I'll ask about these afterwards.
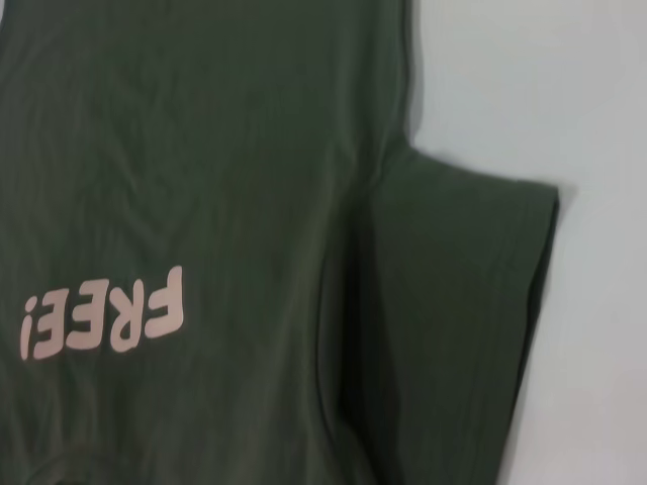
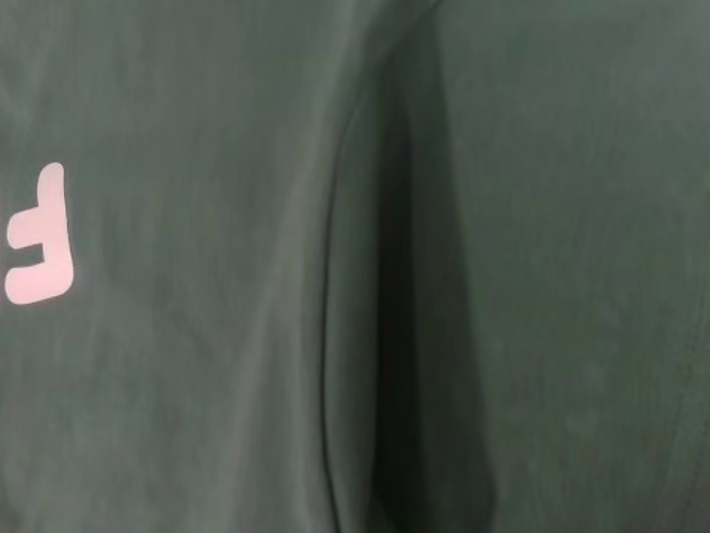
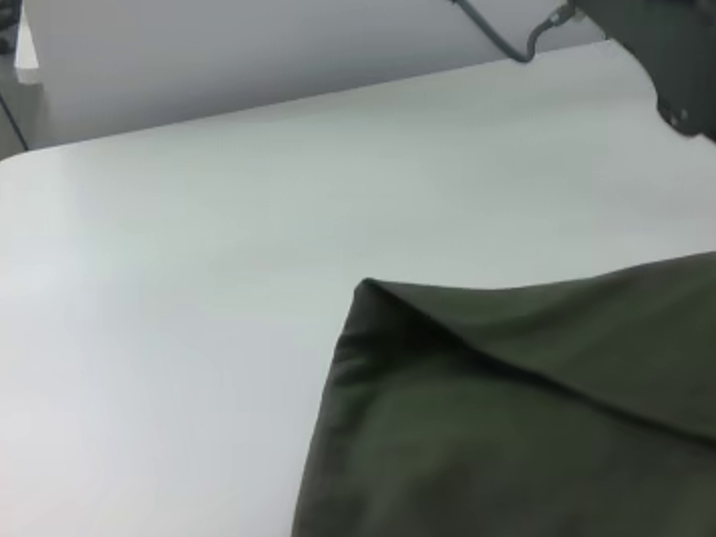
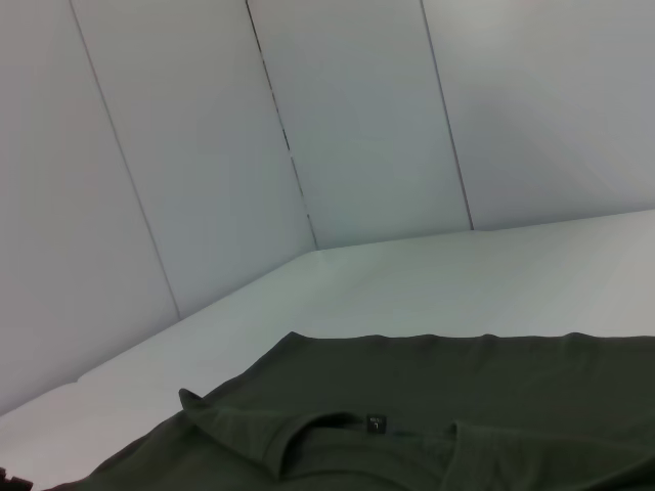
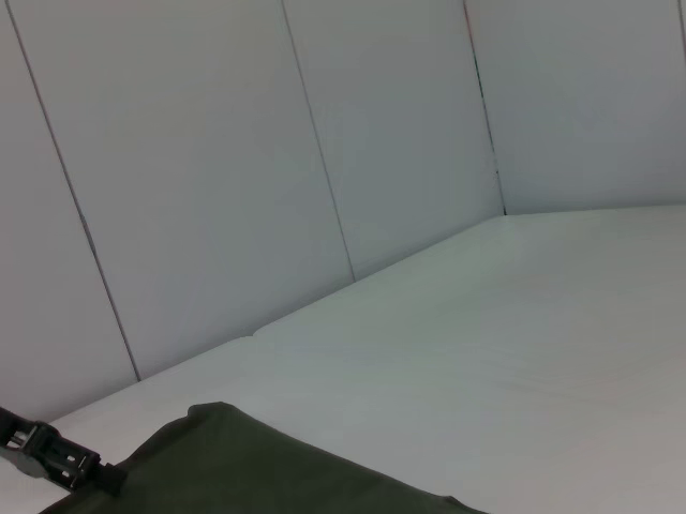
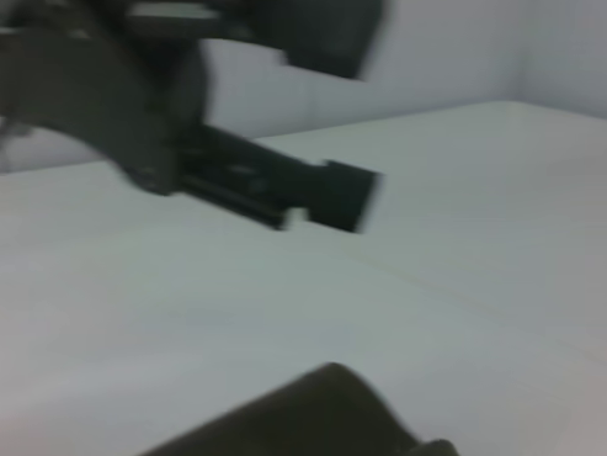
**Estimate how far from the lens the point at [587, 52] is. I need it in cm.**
104.8 cm

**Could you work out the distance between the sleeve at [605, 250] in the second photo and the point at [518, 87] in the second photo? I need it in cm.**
4.8 cm

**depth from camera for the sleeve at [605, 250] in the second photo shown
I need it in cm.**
21.6 cm

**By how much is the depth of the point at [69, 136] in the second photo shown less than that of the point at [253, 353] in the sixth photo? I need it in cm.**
10.0 cm

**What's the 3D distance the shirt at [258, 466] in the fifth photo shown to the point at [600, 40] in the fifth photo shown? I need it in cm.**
83.1 cm

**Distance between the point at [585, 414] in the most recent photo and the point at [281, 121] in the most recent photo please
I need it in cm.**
62.3 cm

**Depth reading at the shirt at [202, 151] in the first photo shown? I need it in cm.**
46.4 cm

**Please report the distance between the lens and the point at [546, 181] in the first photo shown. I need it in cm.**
31.3 cm

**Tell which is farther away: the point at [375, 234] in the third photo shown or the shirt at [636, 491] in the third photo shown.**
the point at [375, 234] in the third photo shown

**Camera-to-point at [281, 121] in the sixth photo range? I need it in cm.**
93.2 cm

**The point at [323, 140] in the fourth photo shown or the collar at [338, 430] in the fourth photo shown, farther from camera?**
the point at [323, 140] in the fourth photo shown

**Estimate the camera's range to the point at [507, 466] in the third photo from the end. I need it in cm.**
42.0 cm

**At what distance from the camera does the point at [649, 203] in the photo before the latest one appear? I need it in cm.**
104.2 cm

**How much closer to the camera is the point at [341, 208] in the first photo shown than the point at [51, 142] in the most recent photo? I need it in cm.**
39.4 cm

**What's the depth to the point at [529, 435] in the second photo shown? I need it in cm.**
22.3 cm

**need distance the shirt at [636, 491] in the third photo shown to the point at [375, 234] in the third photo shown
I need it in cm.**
24.3 cm

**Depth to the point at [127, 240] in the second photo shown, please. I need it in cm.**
29.9 cm

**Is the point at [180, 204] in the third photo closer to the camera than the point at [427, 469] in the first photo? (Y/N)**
N

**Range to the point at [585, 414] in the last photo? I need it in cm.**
37.6 cm

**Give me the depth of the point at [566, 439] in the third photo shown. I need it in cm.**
43.6 cm

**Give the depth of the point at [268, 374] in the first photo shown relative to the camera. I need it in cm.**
36.0 cm

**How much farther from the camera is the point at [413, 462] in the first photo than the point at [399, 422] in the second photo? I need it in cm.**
5.7 cm

